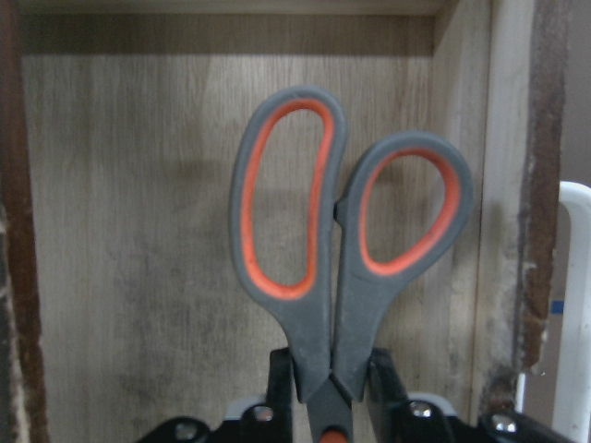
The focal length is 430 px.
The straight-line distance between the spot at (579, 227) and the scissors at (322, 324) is 0.104 m.
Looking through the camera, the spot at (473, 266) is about 0.157 m away.
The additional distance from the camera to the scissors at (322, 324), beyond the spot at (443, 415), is 0.031 m.
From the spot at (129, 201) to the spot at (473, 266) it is 0.149 m.
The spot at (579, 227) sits 0.160 m from the camera.
